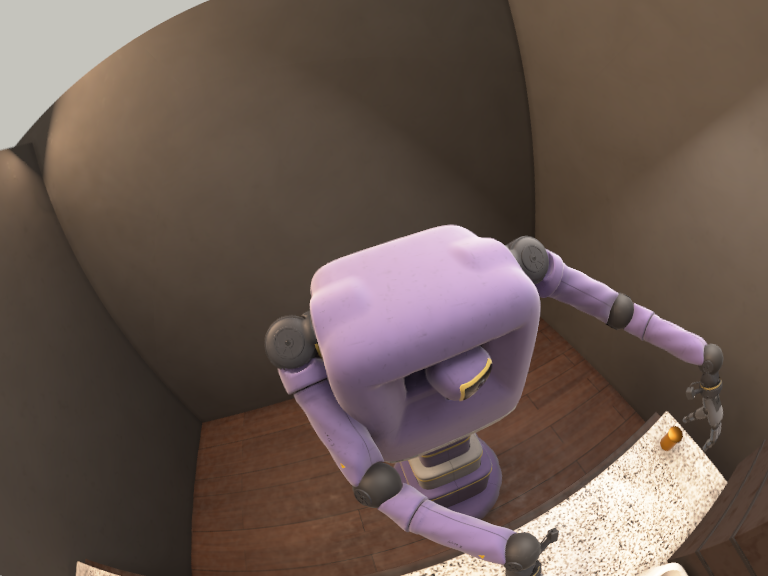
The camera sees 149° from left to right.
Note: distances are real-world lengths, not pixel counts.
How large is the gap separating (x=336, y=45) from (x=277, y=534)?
2.588 metres

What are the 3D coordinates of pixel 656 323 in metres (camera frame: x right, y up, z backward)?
(0.646, -0.084, -0.480)

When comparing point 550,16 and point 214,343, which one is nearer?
point 550,16

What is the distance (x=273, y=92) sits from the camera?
109.2cm

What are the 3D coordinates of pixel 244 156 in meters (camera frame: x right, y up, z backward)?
(-0.670, 0.632, -1.205)

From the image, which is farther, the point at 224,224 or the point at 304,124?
the point at 224,224

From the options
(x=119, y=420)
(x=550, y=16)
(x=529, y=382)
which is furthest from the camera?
(x=529, y=382)

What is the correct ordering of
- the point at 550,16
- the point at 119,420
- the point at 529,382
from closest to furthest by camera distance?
the point at 550,16 → the point at 119,420 → the point at 529,382

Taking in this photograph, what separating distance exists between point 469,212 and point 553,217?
0.584 m

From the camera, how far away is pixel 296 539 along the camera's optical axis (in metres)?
1.154

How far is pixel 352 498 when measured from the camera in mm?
1348

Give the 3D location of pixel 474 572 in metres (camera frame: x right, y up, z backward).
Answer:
(0.206, -0.649, -0.421)

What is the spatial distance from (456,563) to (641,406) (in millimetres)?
1584

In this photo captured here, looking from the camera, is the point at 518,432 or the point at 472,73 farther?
the point at 518,432

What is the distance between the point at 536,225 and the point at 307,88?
1.690 meters

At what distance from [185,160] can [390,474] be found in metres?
1.522

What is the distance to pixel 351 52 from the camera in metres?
1.083

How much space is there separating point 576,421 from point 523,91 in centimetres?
202.0

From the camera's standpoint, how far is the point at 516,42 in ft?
3.902

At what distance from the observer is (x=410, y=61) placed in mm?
1167

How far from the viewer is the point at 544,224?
1.769 metres

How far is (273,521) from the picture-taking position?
1254mm

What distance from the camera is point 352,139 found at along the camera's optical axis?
1.313 metres
